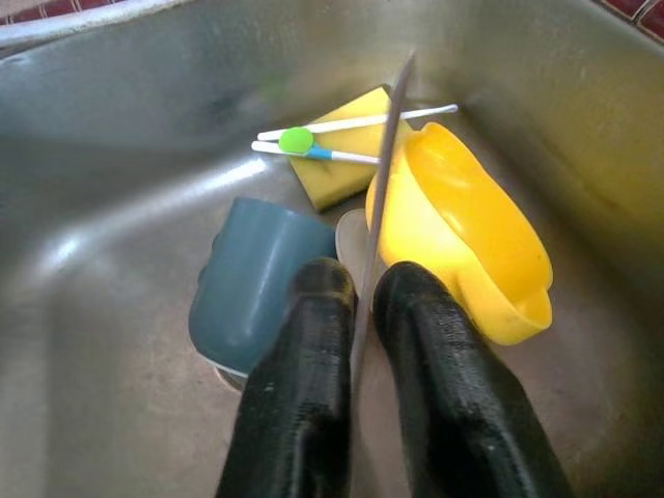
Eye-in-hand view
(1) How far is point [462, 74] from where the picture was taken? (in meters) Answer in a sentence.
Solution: The range from the camera to point [462, 74] is 0.28 m.
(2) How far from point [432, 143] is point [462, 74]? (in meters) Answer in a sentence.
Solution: The 3D distance between point [462, 74] and point [432, 143] comes to 0.07 m.
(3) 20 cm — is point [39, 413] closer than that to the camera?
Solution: nope
